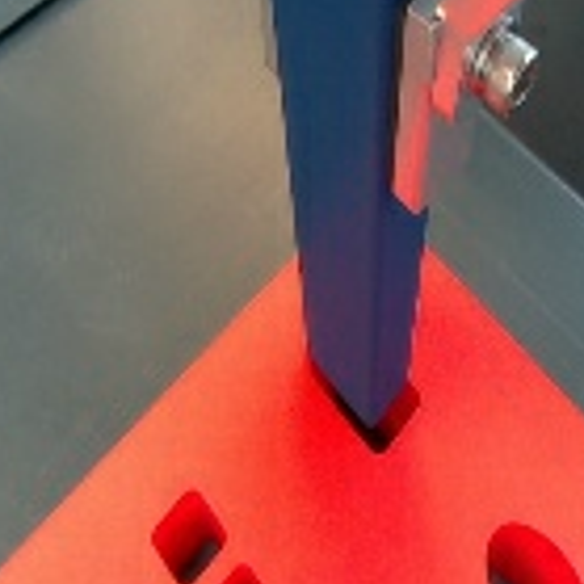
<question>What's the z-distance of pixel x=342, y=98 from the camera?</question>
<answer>5.3in</answer>
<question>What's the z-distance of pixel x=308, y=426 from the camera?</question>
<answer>9.0in</answer>
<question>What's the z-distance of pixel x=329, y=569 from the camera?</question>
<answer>8.3in</answer>
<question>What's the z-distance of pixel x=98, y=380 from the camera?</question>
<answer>11.4in</answer>
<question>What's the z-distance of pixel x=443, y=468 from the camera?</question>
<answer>8.8in</answer>
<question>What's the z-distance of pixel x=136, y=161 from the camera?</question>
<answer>13.1in</answer>
